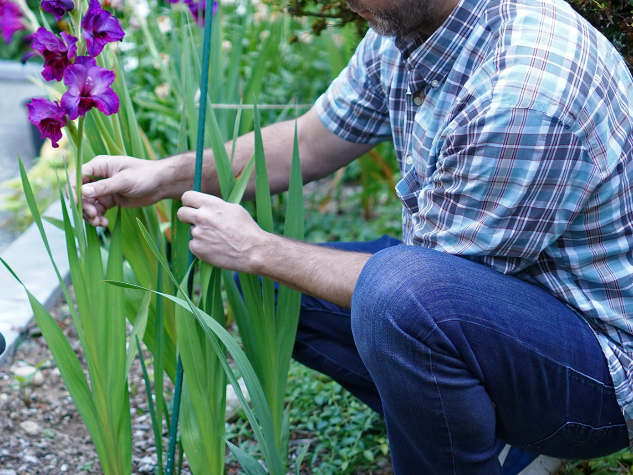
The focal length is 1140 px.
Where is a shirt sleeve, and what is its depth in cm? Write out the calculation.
Position in the image: (502, 188)
Endpoints: (413, 231), (586, 150)
Size in the image = √((586 − 413)² + (231 − 150)²) = 191 px
Actual size ≈ 22.6 cm
Distance from the camera = focal length × actual size / size in the image = 1140 × 22.6 / 191 = 134.9 cm
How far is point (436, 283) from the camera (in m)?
1.353
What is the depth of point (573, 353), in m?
1.379
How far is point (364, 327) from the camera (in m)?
1.382
